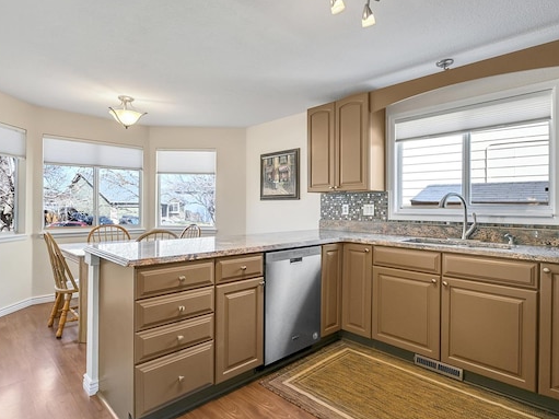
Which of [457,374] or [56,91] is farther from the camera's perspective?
[56,91]

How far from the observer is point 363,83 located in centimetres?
298

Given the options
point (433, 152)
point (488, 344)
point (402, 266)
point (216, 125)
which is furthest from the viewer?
point (216, 125)

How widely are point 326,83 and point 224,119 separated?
5.92ft

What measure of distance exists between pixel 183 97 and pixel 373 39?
209cm

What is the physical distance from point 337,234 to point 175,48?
2017 mm

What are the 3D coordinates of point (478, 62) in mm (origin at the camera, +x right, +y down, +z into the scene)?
(1514, -1115, 2481)

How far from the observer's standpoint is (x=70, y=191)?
423cm

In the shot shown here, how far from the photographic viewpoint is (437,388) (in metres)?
2.11

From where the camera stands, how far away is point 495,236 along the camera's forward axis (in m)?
2.53

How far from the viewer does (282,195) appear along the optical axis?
4.26 m

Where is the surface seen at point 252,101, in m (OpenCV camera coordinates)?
(-0.30, -1.18, 3.57)

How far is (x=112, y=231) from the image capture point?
4100 mm

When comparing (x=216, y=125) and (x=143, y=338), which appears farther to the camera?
(x=216, y=125)

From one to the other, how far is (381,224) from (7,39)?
131 inches

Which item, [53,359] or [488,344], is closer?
[488,344]

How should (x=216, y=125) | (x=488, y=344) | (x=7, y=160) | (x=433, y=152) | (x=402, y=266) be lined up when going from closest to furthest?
(x=488, y=344) → (x=402, y=266) → (x=433, y=152) → (x=7, y=160) → (x=216, y=125)

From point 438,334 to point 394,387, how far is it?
0.49 metres

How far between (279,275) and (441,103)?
2.06 meters

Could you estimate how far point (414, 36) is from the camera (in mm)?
2146

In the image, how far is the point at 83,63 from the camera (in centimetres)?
264

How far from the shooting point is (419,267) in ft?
7.73

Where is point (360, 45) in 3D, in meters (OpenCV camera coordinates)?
(0.56, -1.14, 2.28)
